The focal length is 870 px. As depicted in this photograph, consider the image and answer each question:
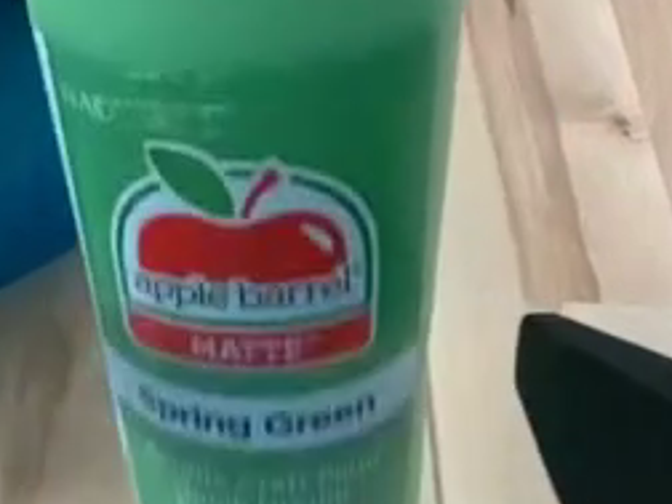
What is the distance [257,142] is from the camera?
84 millimetres

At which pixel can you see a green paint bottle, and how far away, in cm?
(241, 214), 8.9 cm

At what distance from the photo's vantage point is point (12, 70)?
331 mm

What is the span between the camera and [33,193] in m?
0.247

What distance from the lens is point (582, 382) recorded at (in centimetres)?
10.1

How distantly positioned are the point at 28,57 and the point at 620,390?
0.300m

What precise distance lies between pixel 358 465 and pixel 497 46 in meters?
0.264

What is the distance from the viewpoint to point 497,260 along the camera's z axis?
12.05 inches

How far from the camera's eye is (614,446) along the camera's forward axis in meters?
0.096

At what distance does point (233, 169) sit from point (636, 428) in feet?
0.153

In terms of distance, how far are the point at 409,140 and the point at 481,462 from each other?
0.648 feet

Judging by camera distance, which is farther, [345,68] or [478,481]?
[478,481]

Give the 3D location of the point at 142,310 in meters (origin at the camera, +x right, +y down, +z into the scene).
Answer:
(-0.023, 0.007, 0.101)

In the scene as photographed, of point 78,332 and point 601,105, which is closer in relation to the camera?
point 78,332

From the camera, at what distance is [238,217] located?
0.089 m

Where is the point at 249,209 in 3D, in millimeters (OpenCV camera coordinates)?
(-9, -4, 88)

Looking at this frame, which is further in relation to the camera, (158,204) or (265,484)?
(265,484)

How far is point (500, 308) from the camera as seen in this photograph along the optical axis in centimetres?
29.8
